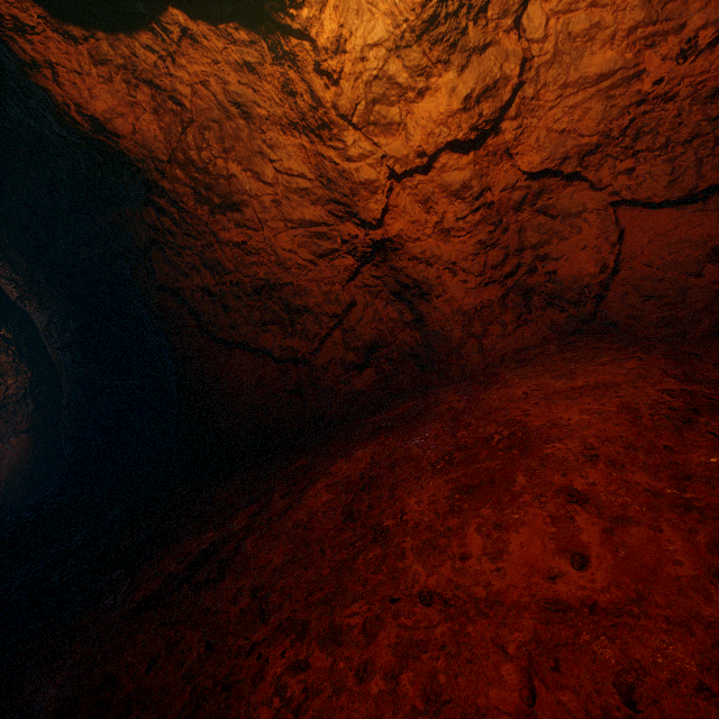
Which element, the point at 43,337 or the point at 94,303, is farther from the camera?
the point at 43,337

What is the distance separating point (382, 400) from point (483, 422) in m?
1.83

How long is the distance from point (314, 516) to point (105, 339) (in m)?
5.07

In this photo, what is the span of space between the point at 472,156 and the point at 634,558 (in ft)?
11.2

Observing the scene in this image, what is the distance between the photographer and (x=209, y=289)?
4.74 metres

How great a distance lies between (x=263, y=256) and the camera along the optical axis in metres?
4.49

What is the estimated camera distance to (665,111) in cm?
307

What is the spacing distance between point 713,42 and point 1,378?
10.6m

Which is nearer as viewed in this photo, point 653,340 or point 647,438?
point 647,438

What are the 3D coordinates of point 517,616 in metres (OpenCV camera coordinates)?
(0.59, 0.95, 1.34)

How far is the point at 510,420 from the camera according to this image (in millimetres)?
2537

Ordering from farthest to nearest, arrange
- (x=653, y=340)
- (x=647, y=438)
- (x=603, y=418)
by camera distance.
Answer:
(x=653, y=340), (x=603, y=418), (x=647, y=438)

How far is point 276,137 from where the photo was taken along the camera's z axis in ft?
12.5

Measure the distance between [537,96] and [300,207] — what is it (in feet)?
8.48

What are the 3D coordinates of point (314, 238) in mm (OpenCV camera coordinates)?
(-554, -1471, 4379)

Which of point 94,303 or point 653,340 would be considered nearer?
point 653,340

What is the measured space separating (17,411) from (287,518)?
7.28 metres

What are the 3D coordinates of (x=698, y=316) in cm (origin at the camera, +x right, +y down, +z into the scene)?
(280, -36, 297)

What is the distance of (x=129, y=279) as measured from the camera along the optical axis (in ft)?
16.9

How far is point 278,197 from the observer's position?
13.7 feet

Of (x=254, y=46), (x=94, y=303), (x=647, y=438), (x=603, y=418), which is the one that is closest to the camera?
(x=647, y=438)

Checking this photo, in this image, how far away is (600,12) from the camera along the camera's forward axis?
2926 mm

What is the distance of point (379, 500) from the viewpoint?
2352 millimetres
